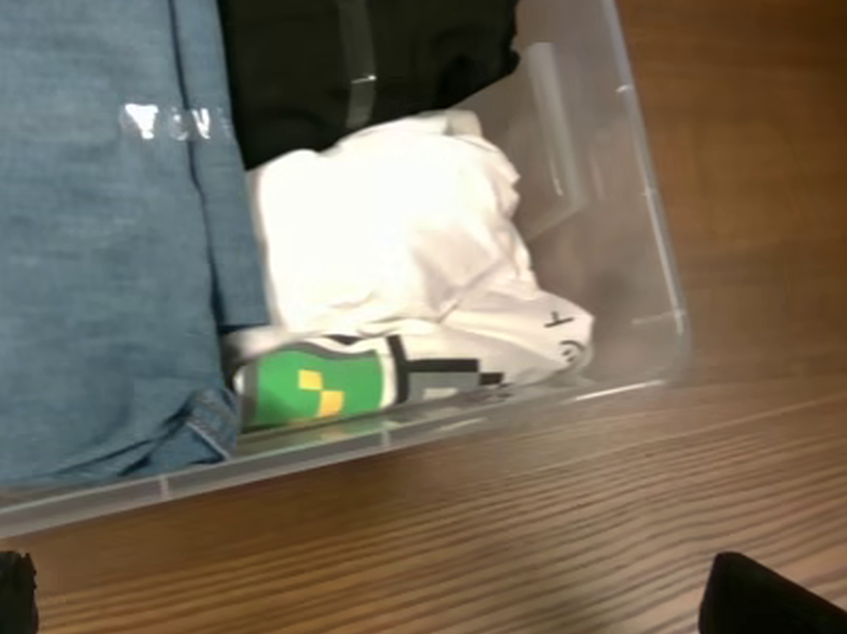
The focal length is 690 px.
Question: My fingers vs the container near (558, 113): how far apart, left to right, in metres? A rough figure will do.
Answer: Compared with the fingertips, the container near (558, 113) sits off to the side by 0.09m right.

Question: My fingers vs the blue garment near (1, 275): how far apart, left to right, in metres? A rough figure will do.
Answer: Compared with the fingertips, the blue garment near (1, 275) sits off to the side by 0.13m left.

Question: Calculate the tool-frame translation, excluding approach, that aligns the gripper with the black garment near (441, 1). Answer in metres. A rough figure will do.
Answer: The in-plane displacement from the gripper axis to the black garment near (441, 1) amounts to 0.03m right and 0.07m up.

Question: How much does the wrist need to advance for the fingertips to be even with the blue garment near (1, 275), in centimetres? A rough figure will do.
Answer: Depth-wise, along the approach, the blue garment near (1, 275) lies in front of the fingers by 15cm.

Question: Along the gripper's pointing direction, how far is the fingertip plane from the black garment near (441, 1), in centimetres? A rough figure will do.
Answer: Only counting the approach direction, the black garment near (441, 1) is forward of the fingertip plane by 27cm.

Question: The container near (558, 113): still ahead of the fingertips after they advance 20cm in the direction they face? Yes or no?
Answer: Yes

